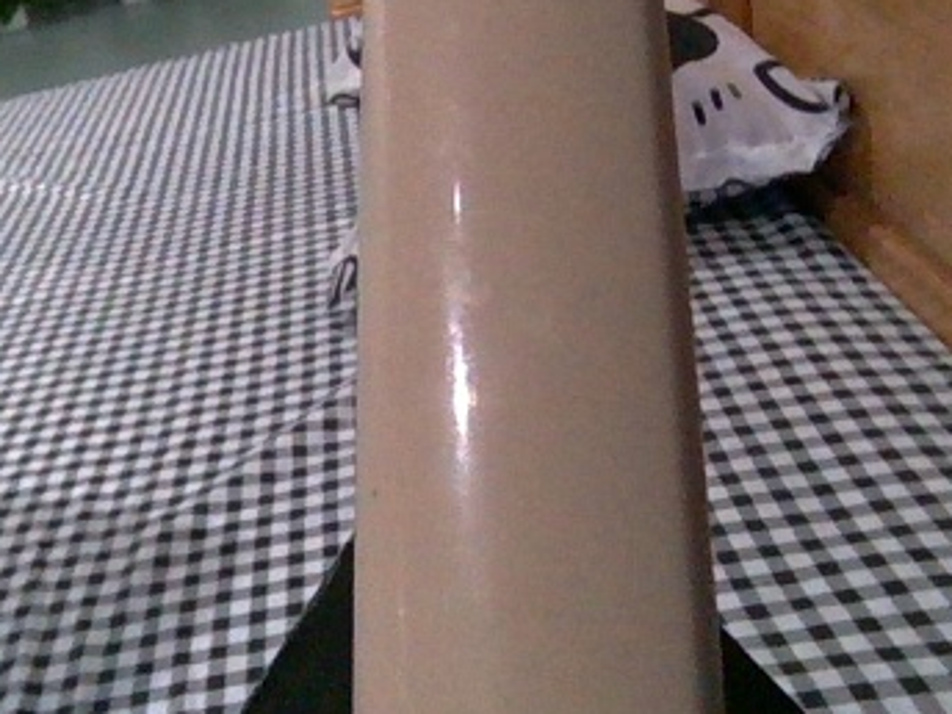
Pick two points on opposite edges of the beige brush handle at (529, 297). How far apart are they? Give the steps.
Actual size ≈ 2.4 cm
Endpoints: (362, 302), (688, 294)
Size in pixels = √((688 - 362)² + (302 - 294)²) = 326 px
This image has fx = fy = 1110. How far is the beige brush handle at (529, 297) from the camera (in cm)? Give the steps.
Depth = focal length × actual size / size in pixels = 1110 × 2.4 / 326 = 8.2 cm
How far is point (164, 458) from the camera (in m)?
0.746
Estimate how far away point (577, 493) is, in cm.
7.2
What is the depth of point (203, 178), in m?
1.152
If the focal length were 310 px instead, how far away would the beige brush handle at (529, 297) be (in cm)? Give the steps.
Depth = focal length × actual size / size in pixels = 310 × 2.4 / 326 = 2.3 cm
